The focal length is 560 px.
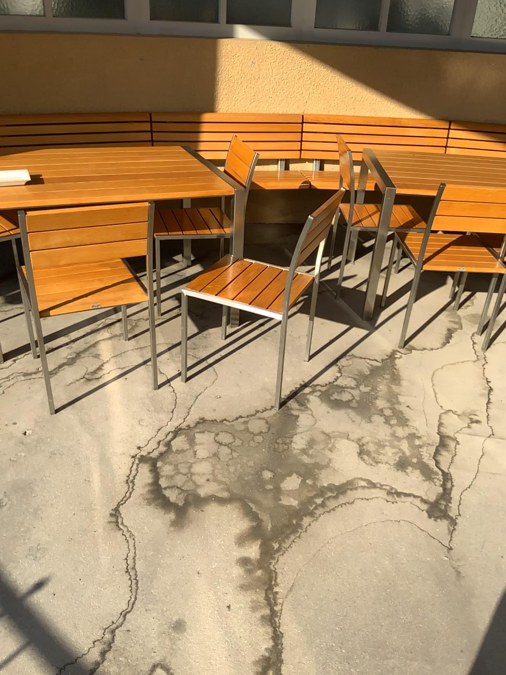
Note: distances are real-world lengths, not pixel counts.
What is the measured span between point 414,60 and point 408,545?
3.47m

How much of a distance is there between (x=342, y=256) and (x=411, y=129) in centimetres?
116

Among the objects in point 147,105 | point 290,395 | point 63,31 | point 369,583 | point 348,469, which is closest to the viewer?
point 369,583

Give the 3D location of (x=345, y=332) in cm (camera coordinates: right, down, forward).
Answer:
(49, -2, 301)

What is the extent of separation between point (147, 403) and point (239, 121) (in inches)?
97.2

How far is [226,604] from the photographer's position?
5.28 ft

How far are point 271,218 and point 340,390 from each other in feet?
6.85

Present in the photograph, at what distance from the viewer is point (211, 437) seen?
7.31ft

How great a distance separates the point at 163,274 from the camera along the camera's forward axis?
11.1 ft

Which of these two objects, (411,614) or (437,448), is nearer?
(411,614)

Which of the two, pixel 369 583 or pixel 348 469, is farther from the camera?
pixel 348 469

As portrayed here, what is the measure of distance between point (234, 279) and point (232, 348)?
0.46 meters

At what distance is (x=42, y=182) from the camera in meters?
2.52

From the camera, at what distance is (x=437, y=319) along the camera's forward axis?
319 cm

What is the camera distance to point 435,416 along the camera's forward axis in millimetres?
2422

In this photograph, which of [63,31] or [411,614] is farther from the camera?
[63,31]

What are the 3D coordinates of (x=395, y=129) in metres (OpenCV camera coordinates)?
(1.04, -1.51, 4.14)

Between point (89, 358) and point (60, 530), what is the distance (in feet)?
3.24

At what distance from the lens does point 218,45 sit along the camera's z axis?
381 centimetres

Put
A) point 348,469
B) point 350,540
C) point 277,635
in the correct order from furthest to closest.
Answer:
point 348,469 > point 350,540 > point 277,635

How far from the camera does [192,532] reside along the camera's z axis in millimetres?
1817

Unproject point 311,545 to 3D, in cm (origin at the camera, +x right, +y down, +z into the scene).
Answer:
(18, 67, 180)

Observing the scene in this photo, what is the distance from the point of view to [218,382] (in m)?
2.55
